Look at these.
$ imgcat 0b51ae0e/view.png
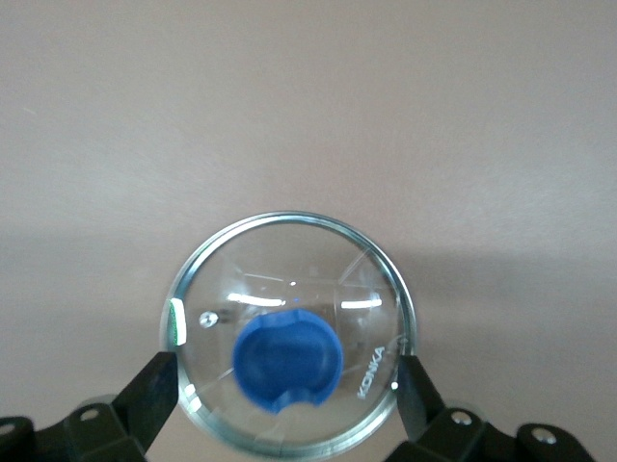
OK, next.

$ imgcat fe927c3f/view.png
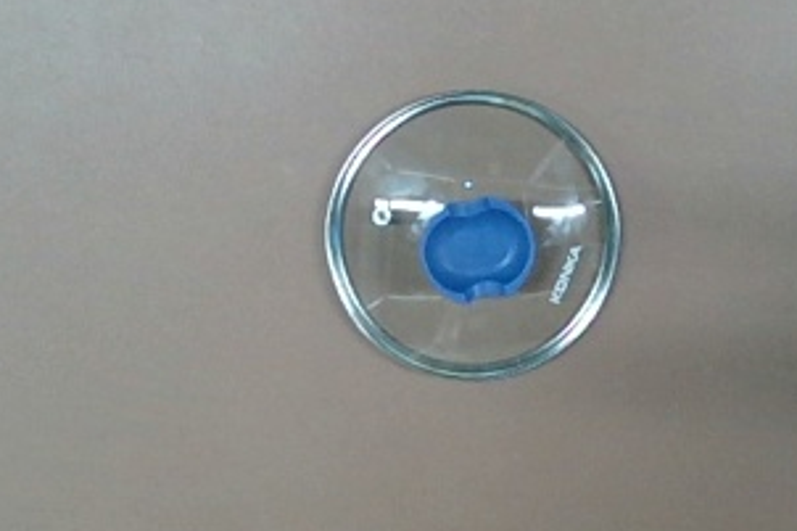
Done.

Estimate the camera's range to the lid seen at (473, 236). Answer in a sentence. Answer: The lid seen at (473, 236) sits about 564mm away.
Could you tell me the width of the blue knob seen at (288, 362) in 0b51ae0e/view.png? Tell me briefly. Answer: Close to 64mm.
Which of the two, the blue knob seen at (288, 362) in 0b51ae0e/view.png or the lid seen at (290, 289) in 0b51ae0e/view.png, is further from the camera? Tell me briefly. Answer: Looks like the lid.
